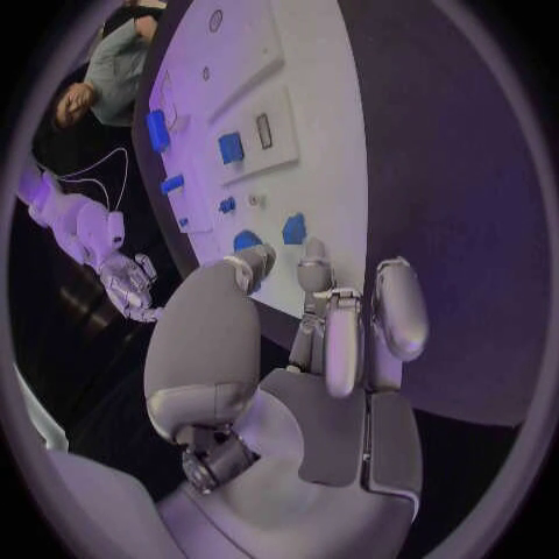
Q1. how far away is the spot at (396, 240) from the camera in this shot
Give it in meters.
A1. 0.103

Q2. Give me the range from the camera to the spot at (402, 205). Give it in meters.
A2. 0.089

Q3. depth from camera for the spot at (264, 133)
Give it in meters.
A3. 0.111

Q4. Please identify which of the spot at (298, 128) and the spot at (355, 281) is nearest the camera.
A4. spot at (298, 128)

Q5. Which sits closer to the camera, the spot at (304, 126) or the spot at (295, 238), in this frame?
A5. spot at (304, 126)

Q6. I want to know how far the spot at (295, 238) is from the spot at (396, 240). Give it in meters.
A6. 0.086

